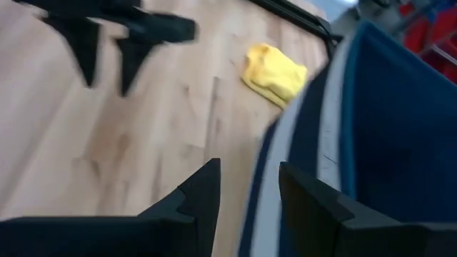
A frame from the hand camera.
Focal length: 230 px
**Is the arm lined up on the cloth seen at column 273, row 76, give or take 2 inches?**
Nope

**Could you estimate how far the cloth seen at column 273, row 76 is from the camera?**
20.5 inches

